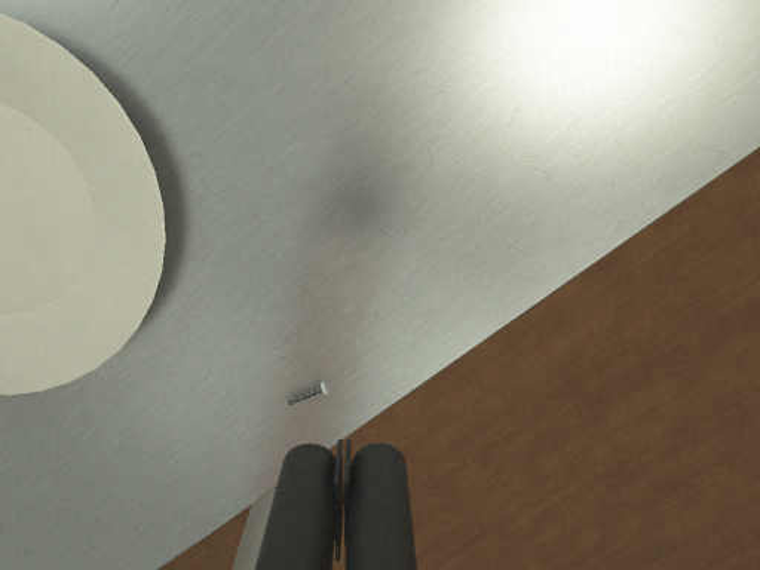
- L/R offset to the bolt from the tips in m? Use a full sentence.
- Measured left/right from the fingertips, the bolt sits 0.038 m to the left.
- What's the distance to the bolt from the camera position in m? Use a full sentence.
- The z-distance from the camera to the bolt is 0.379 m.
- So if I just push forward from here, do I pass within 0.05 m of the spot at x=303, y=123?
- Nope.
- Give the two-axis move, ignoring depth, that centers the gripper on the spot at x=97, y=250. (Unit: m) Use a full sentence.
- To line the gripper up with the spot at x=97, y=250, it should move 0.168 m to the left and 0.003 m up.
- Tell me the along-axis distance from the gripper's tips to the spot at x=97, y=250. (Unit: m) Use a full sentence.
- Moving straight along its axis, the tool tip reaches the level of the spot at x=97, y=250 after 0.232 m.
